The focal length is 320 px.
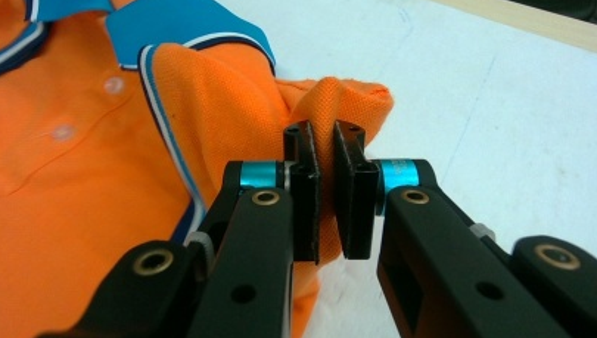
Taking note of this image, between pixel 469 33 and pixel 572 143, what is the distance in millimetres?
120

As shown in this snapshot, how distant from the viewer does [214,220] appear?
0.249 ft

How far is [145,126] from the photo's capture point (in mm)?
211

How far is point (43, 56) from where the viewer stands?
9.57 inches

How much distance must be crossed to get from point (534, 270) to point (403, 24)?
0.268 meters

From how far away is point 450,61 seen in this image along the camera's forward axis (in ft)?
0.830

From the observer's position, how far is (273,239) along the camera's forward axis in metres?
0.062

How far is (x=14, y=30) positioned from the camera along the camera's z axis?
25.6 centimetres

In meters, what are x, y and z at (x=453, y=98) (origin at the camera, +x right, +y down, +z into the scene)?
(0.113, -0.052, 0.233)

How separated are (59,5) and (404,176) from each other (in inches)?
10.17

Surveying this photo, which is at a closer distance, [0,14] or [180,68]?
[180,68]

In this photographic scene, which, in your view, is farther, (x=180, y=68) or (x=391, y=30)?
(x=391, y=30)

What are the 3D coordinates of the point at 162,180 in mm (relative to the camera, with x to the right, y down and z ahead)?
(-82, 7, 192)

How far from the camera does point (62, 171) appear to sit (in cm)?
19.4

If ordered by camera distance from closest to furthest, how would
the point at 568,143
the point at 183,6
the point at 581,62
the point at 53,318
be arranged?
the point at 53,318 < the point at 183,6 < the point at 568,143 < the point at 581,62

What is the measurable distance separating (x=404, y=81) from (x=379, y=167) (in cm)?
17.2

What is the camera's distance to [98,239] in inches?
6.83

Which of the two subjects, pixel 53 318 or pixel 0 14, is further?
pixel 0 14

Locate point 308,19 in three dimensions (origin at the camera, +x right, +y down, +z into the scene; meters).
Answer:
(0.009, -0.132, 0.282)

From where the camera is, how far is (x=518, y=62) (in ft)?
0.825

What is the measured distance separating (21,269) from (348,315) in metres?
0.169

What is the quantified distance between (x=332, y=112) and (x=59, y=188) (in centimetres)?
17.3

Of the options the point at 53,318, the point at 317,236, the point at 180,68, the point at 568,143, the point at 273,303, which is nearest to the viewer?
the point at 273,303
